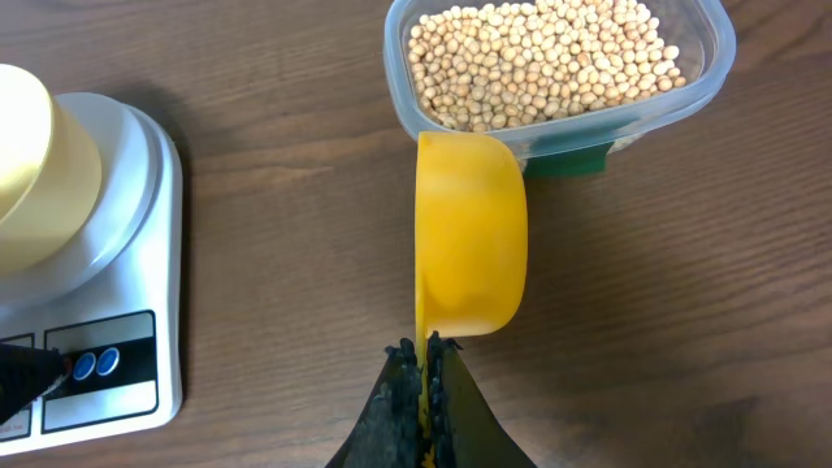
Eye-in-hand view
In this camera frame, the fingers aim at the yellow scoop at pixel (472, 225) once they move up.
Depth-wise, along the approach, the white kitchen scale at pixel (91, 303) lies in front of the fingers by thirteen centimetres.
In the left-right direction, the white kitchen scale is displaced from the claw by nineteen centimetres to the left.
